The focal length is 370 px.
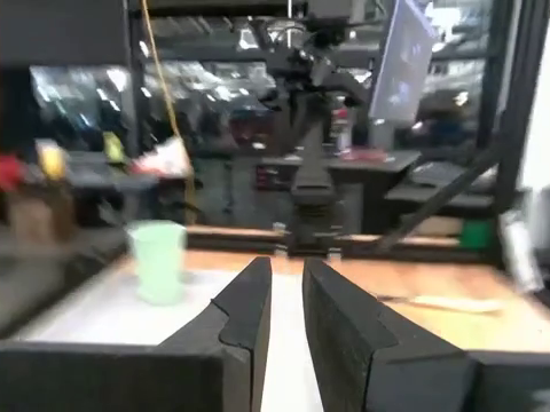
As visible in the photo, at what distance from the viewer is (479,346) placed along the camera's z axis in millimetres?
479

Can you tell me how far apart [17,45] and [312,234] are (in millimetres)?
3525

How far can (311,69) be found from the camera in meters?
0.552

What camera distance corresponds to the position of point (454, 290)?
0.648 meters

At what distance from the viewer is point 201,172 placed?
3526 mm

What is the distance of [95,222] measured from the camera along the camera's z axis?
3.290m

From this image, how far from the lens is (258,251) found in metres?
0.795

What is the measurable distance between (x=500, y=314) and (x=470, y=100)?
3440mm

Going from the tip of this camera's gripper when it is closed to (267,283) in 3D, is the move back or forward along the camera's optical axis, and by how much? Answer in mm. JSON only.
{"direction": "back", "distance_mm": 23}

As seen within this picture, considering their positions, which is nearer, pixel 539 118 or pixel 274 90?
pixel 274 90

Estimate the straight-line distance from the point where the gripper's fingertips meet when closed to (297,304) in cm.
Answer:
47.8

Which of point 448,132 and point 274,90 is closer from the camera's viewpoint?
point 274,90

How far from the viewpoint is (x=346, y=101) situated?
1.848 feet

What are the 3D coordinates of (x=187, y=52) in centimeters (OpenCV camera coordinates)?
(-82.0, -143.2, 340.3)

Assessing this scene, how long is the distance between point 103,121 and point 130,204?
1034mm

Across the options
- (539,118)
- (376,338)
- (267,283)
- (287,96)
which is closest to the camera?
(376,338)

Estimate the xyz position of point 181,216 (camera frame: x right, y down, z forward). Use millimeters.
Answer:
(-763, 89, 2973)

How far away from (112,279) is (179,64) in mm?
3233

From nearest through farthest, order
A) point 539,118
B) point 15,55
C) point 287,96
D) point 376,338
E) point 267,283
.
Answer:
point 376,338, point 267,283, point 287,96, point 539,118, point 15,55

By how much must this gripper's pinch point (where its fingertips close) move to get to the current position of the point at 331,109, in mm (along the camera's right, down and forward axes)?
(82, -167, 461)

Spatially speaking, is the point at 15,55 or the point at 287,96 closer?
the point at 287,96

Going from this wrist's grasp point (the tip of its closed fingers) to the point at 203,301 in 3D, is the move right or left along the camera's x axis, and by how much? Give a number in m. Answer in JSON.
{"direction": "left", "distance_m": 0.114}

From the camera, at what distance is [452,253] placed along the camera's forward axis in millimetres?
784

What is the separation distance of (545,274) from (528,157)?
0.746 ft

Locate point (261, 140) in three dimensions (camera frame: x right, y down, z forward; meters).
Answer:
(-0.134, -0.629, 3.553)

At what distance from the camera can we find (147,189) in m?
2.132
